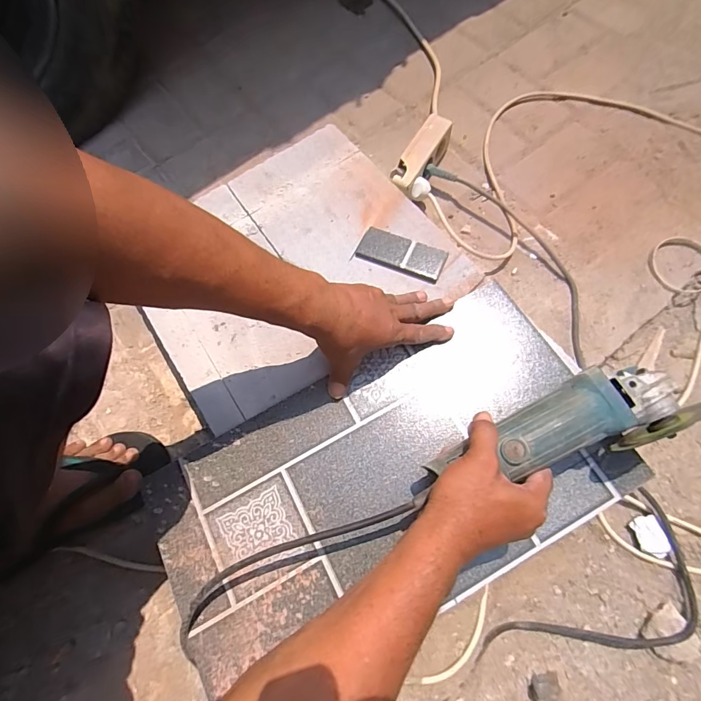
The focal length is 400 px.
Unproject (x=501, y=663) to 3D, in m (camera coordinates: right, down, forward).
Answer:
(0.173, 0.359, 0.464)

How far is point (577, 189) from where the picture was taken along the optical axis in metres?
0.687

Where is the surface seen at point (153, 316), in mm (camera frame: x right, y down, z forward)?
(-270, -46, 553)

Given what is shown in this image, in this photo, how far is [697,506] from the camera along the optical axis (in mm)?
513

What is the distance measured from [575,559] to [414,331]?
350mm

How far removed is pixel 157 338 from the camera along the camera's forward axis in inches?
21.47

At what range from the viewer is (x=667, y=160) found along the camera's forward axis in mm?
691

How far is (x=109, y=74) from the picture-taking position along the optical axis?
0.732m

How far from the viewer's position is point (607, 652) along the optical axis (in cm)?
46.5

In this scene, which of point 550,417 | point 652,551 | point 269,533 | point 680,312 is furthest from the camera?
point 680,312

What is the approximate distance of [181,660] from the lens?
473 mm

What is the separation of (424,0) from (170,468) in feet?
3.538

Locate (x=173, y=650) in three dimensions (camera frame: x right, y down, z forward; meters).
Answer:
(-0.209, 0.354, 0.477)

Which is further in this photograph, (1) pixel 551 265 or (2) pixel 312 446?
(1) pixel 551 265

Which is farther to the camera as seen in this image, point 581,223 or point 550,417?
point 581,223

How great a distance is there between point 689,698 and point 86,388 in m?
0.671

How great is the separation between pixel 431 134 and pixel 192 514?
25.83 inches

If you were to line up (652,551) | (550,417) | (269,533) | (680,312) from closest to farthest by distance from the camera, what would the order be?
(550,417) < (269,533) < (652,551) < (680,312)

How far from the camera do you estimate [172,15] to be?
2.759 ft

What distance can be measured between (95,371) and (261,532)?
26.5cm

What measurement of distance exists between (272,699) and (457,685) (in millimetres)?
314

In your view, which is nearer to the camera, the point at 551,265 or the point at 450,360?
the point at 450,360

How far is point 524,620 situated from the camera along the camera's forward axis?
47.9 cm
